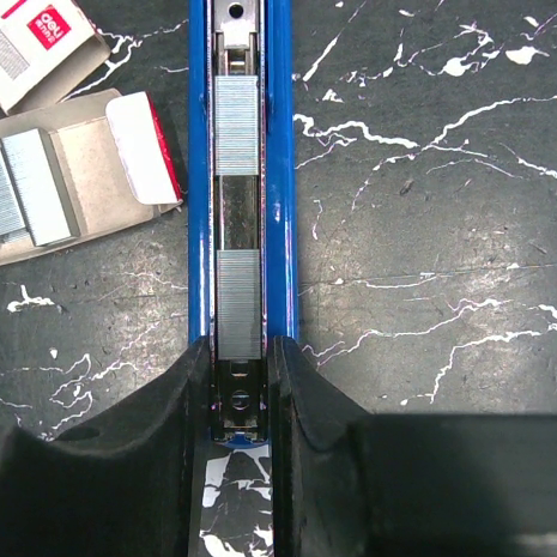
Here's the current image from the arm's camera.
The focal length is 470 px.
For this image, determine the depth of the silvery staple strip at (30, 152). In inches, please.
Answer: 6
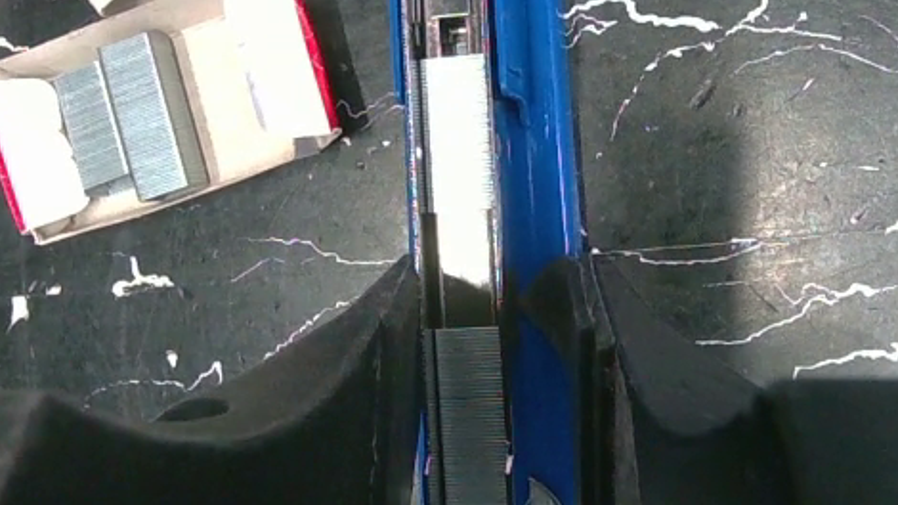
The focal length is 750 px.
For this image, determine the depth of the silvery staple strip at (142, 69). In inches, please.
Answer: 6
